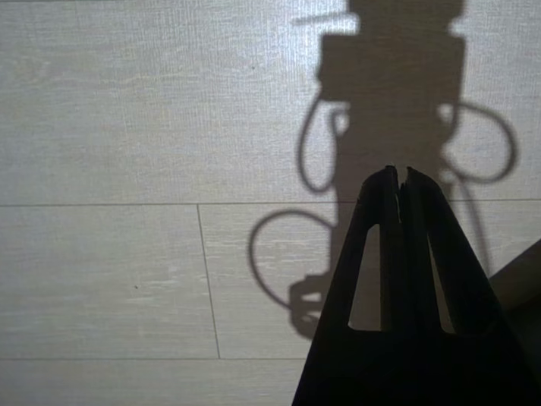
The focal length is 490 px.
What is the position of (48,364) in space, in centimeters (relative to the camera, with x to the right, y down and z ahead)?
(-26.3, 19.6, 64.4)

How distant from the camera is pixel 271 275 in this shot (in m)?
0.546

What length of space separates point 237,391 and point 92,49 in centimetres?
41.3

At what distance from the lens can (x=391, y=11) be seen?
432 millimetres

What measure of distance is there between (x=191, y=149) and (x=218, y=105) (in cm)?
5.3

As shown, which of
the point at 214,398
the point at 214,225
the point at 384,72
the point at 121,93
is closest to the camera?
the point at 384,72

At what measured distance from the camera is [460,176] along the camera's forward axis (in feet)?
1.554

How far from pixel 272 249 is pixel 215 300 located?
0.094 meters

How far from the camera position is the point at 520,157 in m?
0.456

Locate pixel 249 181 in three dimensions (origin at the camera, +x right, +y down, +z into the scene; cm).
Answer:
(-1.9, -2.1, 51.2)

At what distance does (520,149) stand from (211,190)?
0.315 metres

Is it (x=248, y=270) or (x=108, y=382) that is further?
(x=108, y=382)

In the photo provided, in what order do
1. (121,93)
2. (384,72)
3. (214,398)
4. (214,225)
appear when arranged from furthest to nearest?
(214,398), (214,225), (121,93), (384,72)

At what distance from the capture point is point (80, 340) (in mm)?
622

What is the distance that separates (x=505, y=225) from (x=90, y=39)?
443 mm

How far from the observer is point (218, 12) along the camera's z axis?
1.504 feet

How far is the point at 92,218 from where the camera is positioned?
557mm

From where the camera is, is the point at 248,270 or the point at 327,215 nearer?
the point at 327,215

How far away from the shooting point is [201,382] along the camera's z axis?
0.618 metres

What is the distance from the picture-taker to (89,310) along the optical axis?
1.975 feet

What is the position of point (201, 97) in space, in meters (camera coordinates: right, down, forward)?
(-0.063, -0.100, 0.489)

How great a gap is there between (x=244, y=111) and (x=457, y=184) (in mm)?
223
